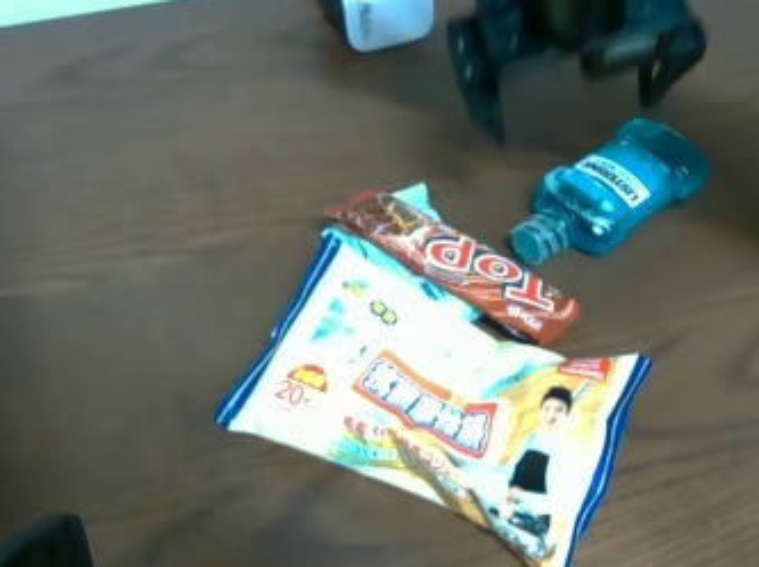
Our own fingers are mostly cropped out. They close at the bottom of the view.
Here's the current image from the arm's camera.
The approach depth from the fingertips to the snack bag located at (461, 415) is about 27.7 centimetres.
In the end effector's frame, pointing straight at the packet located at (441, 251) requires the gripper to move down.
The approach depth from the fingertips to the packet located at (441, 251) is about 37.7 centimetres.
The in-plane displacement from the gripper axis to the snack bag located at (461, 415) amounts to 1.3 centimetres right and 17.5 centimetres down.
